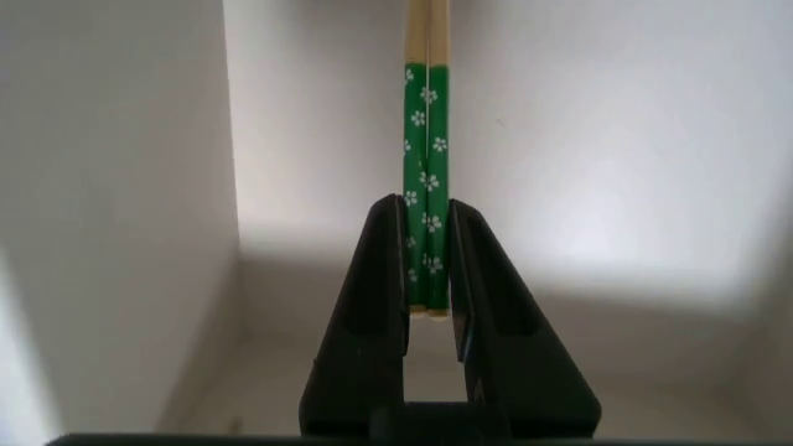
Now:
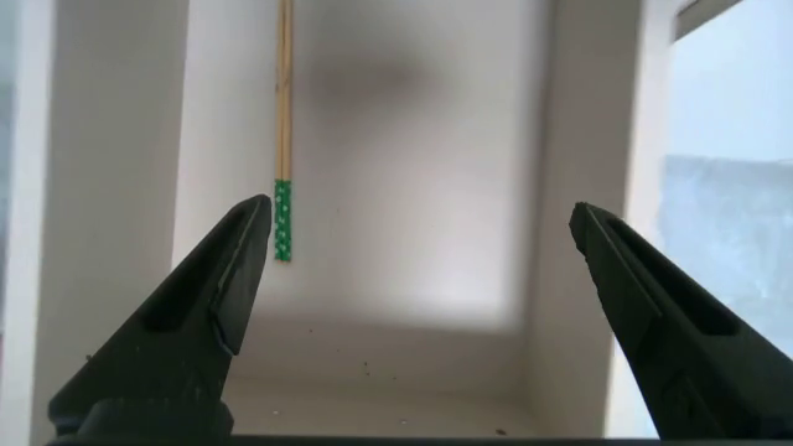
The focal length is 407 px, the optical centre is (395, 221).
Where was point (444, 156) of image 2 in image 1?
[731, 24]
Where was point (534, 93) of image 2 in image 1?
out of view
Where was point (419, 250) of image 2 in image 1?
[629, 193]
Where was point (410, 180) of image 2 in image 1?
[648, 71]
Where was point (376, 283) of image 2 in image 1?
[547, 237]
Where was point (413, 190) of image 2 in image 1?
[647, 90]
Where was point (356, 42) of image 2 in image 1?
out of view
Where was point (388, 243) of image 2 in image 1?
[580, 179]
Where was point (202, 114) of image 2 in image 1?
out of view
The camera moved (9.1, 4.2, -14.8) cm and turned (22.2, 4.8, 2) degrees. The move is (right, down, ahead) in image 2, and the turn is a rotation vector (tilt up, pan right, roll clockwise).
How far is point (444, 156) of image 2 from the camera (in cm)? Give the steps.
Match in image 1: (731, 24)
Lens distortion: small
Corrected for the turn = (731, 24) rotated by (-22.2, -4.8, -2) degrees = (645, 192)
Disparity in x = 645 - 444 = 201 px
Pixels from centre = 645 - 395 = 250 px
Depth = (focal length * move right - pixels from centre * move ahead) / disparity = (407 * 9.1 - 250 * (-14.8)) / 201 = (3703.7 - (-3700)) / 201 = 7403.7 / 201 = 36.8 cm
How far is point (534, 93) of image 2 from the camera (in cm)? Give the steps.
Match in image 1: out of view, so can't triangulate
Depth by eye ≈ 35.3 cm
